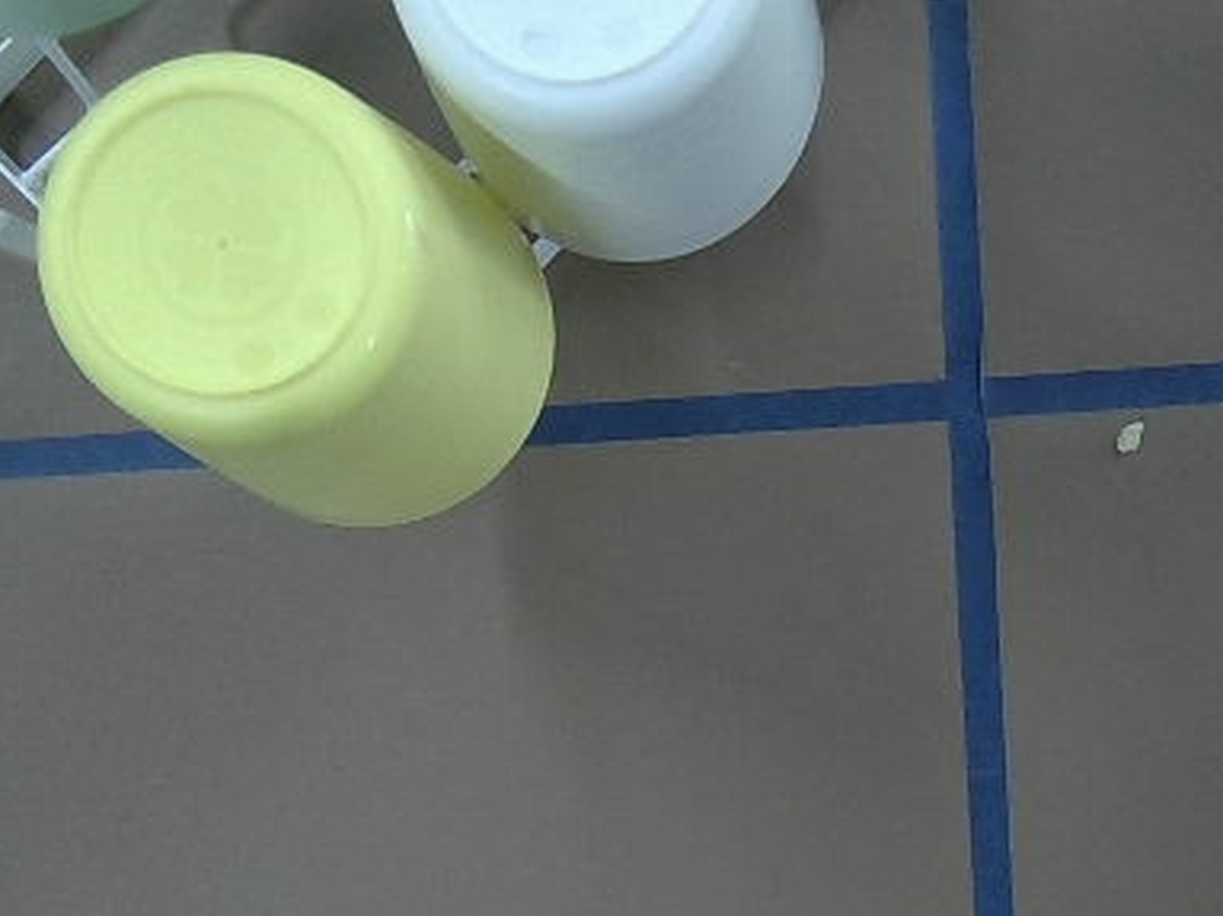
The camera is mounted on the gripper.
From the camera, which is not to the left of the other, the white cup at x=617, y=49 or the yellow cup at x=269, y=272?
the white cup
If the white cup at x=617, y=49 tows the yellow cup at x=269, y=272 behind it, which way is the pair heading in the image, right or left?
right
Plotting raw top-origin pixel (x, y) centers on a standard y-up chart, which point sits nearer the chart's bottom, the yellow cup at x=269, y=272 or the white cup at x=617, y=49?
the white cup
